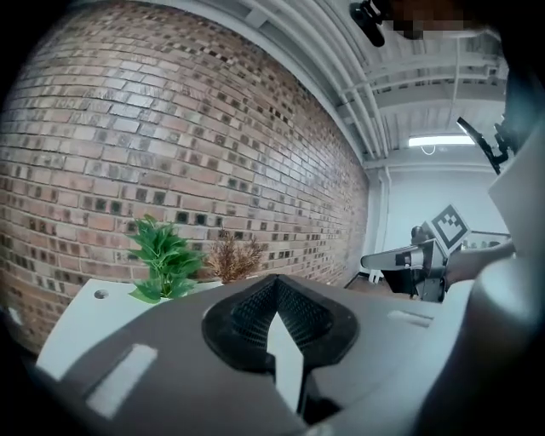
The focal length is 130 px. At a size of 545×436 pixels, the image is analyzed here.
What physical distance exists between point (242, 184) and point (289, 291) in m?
0.583

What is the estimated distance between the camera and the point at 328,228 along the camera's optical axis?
1234mm

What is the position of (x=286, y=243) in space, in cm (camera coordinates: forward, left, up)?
(84.3, -8.5, -19.2)

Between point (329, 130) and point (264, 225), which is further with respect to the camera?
point (329, 130)

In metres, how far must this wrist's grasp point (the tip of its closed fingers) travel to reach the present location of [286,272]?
0.844

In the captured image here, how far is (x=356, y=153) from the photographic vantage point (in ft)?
6.141

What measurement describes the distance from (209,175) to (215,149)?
0.123m

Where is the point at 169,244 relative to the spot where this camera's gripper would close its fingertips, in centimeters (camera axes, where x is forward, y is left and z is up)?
(16.8, 28.0, -2.4)

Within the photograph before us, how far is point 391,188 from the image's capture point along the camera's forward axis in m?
2.179

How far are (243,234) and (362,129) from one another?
2088mm

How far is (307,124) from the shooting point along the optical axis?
0.927 meters

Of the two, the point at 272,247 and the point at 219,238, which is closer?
the point at 219,238

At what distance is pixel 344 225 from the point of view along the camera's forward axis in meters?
1.548

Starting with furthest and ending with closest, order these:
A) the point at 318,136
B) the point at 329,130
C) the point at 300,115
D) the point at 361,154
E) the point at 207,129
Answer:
the point at 361,154 > the point at 329,130 > the point at 318,136 > the point at 300,115 > the point at 207,129

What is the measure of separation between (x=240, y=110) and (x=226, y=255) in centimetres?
70.1

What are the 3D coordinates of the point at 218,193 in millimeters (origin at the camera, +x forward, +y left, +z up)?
(535, 243, 95)

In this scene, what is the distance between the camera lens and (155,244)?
255 millimetres

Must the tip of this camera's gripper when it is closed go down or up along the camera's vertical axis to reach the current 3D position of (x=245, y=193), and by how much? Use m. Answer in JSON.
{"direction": "up", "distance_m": 0.161}

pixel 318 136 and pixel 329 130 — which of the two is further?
pixel 329 130

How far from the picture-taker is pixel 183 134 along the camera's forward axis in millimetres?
405

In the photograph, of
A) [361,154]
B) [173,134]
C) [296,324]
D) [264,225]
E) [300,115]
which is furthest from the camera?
[361,154]

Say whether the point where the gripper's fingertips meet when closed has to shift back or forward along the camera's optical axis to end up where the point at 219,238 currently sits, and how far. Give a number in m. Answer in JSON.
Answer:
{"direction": "forward", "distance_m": 0.441}

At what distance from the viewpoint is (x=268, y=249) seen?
74.7 cm

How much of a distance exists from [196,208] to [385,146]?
269.0 cm

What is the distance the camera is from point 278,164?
746mm

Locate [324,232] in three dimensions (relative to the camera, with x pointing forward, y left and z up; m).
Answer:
(1.190, -0.495, -0.171)

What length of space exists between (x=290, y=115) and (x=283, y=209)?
2.277 ft
